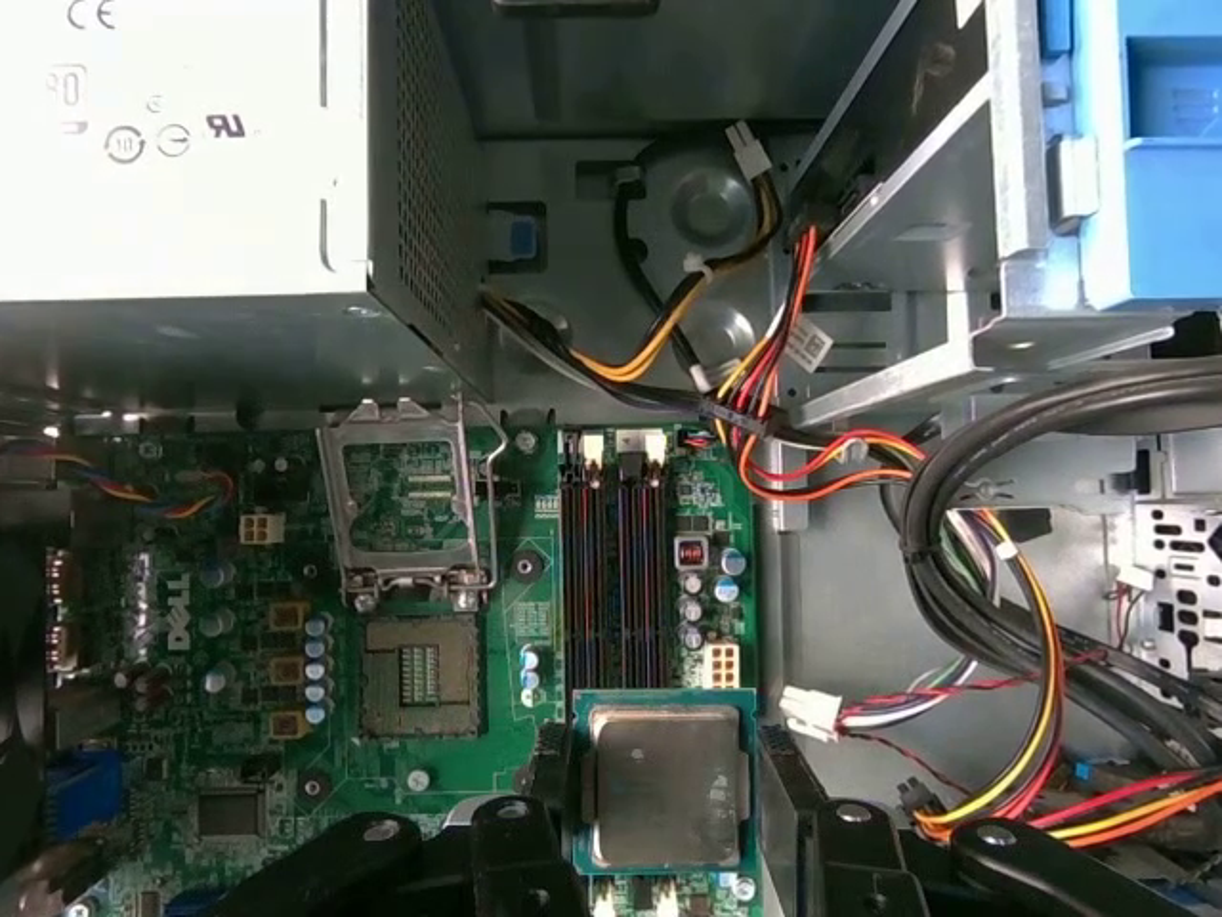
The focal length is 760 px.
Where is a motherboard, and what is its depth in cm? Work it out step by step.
Location: (287, 711)
Edges: (65, 671), (755, 671)
Size in the image = 755 - 65 = 690 px
True size ≈ 23.6 cm
Distance from the camera = focal length · true size / size in the image = 760 · 23.6 / 690 = 26.0 cm
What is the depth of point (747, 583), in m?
0.266
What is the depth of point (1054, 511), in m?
0.285
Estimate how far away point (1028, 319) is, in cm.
12.5
